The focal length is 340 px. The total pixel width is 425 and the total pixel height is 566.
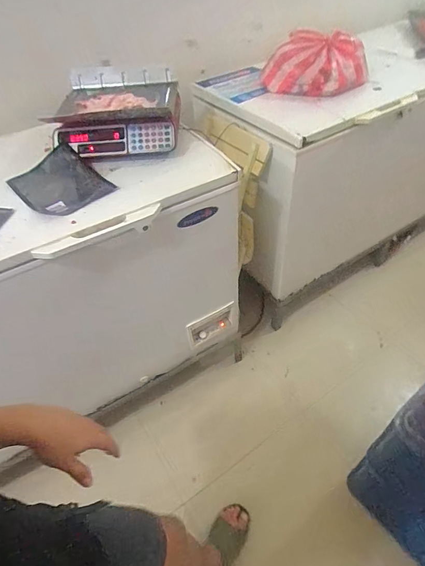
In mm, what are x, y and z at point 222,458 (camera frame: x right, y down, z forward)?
(39, 711, 1392)

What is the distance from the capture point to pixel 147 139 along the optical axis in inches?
37.73

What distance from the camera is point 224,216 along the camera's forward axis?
1009 mm

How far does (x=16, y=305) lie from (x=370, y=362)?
148.5cm

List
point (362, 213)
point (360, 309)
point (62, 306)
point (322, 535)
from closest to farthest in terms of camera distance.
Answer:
1. point (62, 306)
2. point (322, 535)
3. point (362, 213)
4. point (360, 309)

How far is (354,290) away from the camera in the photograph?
186.9 centimetres

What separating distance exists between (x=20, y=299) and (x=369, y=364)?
1.464 meters

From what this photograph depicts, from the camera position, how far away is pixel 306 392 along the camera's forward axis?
153.6 cm

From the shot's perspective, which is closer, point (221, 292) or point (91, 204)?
point (91, 204)

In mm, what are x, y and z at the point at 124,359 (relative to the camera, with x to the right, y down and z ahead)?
(-328, 286, 1278)

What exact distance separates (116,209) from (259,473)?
112.8 cm

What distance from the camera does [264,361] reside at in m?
1.642

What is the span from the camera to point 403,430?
88.9 cm

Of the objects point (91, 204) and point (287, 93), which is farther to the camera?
point (287, 93)

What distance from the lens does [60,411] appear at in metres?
0.508

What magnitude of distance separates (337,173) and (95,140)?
0.865 m

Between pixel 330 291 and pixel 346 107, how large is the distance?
37.23 inches

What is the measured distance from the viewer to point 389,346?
1.674 meters

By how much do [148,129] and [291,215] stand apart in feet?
2.138

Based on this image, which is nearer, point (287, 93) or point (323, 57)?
point (323, 57)

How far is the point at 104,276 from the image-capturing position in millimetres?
1009

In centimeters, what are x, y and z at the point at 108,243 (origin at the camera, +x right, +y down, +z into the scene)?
(-26.8, -10.2, 88.6)

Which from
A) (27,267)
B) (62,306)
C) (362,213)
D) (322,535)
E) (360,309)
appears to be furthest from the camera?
(360,309)
